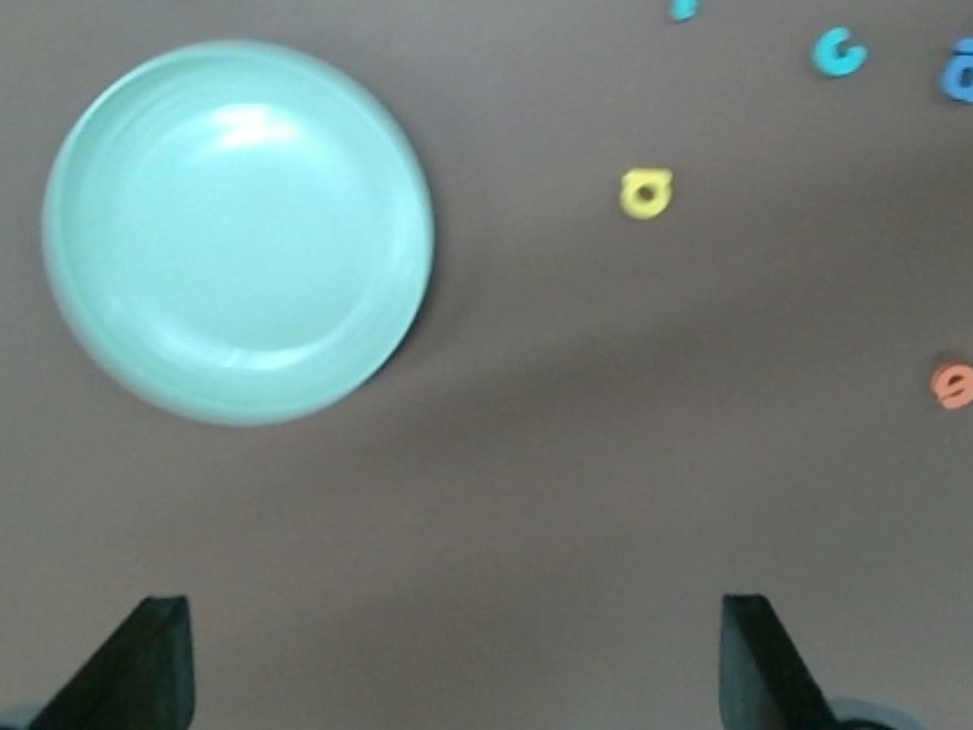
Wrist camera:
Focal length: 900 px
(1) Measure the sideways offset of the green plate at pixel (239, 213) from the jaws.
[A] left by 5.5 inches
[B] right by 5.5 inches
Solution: A
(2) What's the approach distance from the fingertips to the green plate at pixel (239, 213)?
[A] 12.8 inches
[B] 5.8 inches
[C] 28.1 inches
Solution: A
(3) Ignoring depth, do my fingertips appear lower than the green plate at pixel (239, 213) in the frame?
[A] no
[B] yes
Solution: B
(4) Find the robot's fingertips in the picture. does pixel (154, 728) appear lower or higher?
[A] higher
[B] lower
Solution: B
